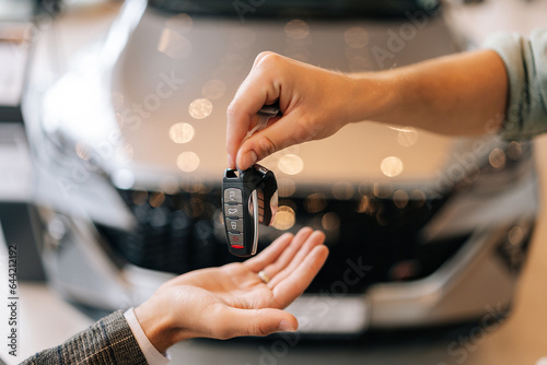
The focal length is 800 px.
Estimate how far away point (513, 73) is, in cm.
84.7
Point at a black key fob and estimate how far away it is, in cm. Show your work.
Pixel: (247, 207)
Endpoints: (239, 256), (254, 165)
Span in the image = √((254 - 239)² + (256 - 165)²) = 92 px
Actual span ≈ 7.8 cm
Depth = focal length × actual span / span in the image = 800 × 7.8 / 92 = 67.8 cm
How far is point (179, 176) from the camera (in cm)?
99.9
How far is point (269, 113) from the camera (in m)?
0.688
